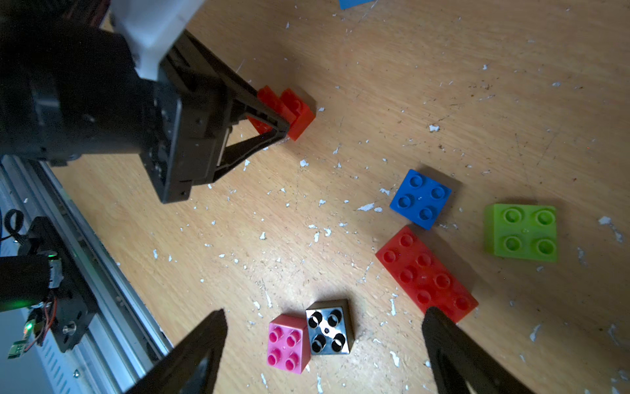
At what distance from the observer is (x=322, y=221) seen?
0.665ft

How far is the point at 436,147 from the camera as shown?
7.05 inches

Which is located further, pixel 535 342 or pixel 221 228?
pixel 221 228

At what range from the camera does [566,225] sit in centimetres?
14.6

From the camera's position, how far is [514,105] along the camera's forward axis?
0.165 m

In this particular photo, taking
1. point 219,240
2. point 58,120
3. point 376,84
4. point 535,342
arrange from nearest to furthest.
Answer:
point 58,120 → point 535,342 → point 376,84 → point 219,240

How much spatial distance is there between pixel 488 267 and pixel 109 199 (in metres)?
0.445

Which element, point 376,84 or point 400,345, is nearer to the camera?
point 400,345

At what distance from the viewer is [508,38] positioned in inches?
6.78

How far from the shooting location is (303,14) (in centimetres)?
24.1

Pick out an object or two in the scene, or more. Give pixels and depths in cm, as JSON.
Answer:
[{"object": "blue brick", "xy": [421, 198], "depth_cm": 15.9}, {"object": "pink brick", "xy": [288, 343], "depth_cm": 17.5}, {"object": "green brick", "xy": [523, 231], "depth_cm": 13.7}, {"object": "red oblong brick", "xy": [426, 272], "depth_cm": 15.2}, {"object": "black brick", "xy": [329, 330], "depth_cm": 16.9}, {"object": "counter", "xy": [374, 85], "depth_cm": 20.3}]

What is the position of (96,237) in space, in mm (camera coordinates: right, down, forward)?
(-326, 58, 324)

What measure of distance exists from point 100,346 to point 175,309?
12.3 centimetres

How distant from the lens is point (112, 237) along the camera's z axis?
29.8 centimetres

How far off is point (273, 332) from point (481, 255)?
0.167 meters

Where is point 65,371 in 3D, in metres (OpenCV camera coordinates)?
(-0.321, 0.208, 0.279)

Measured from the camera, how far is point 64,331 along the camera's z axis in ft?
0.902
